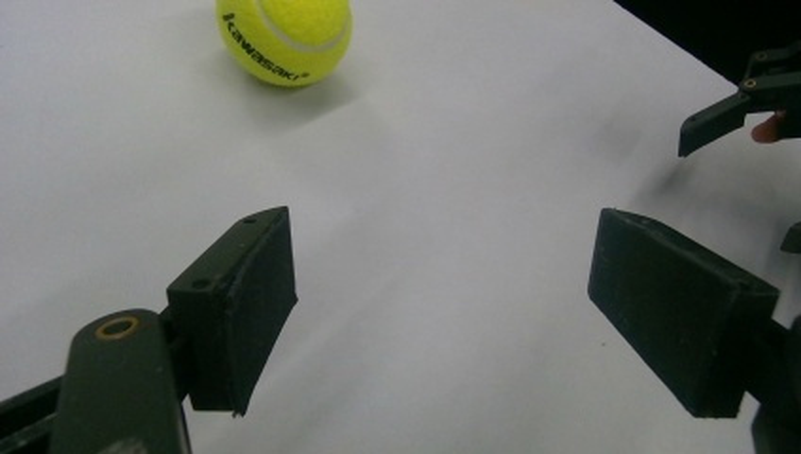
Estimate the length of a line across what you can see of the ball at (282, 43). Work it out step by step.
Real size: about 6.0 cm
Edge pixels: (225, 43), (348, 43)
Apparent size = 348 - 225 = 123 px
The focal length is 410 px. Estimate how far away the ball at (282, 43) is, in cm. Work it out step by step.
Distance = focal length * real size / apparent size = 410 * 6.0 / 123 = 20.0 cm
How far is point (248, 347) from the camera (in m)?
0.074
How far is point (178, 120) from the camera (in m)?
0.200
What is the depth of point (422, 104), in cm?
25.6
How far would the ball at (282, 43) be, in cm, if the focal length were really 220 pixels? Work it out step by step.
Distance = focal length * real size / apparent size = 220 * 6.0 / 123 = 10.7 cm
